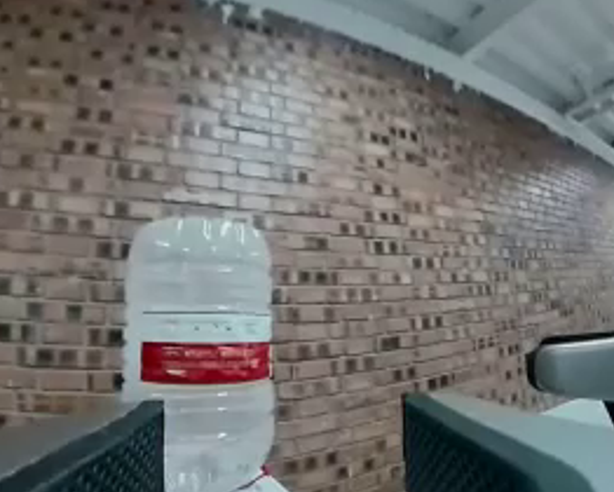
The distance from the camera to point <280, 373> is 1069 millimeters.
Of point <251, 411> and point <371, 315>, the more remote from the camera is point <371, 315>.
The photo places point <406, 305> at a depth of 1353 millimeters.
